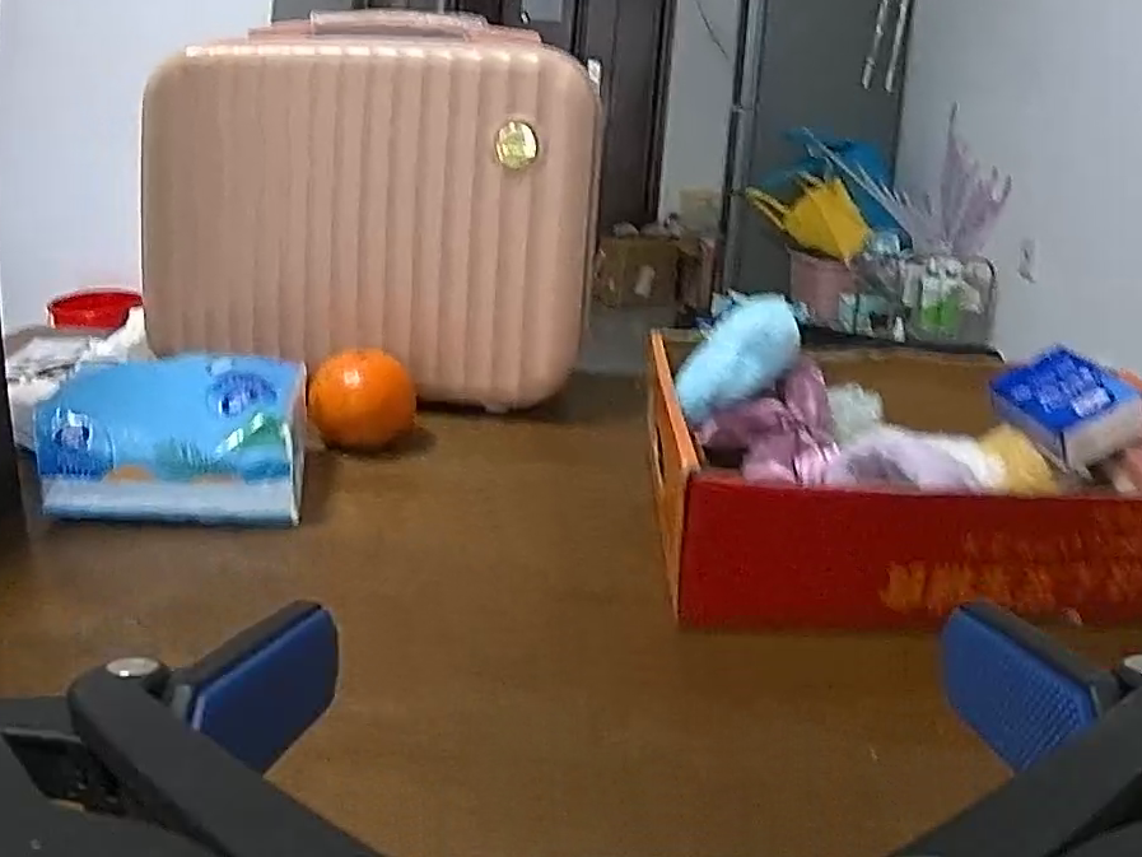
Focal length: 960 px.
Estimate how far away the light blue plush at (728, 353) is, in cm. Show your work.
True size ≈ 4.9 cm
Endpoints: (705, 329), (768, 395)
Apparent size = √((768 − 705)² + (395 − 329)²) = 91 px
Depth = focal length × true size ÷ apparent size = 960 × 4.9 ÷ 91 = 51.7 cm
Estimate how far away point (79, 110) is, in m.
2.572
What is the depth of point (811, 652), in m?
0.379
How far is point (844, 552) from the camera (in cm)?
38.0
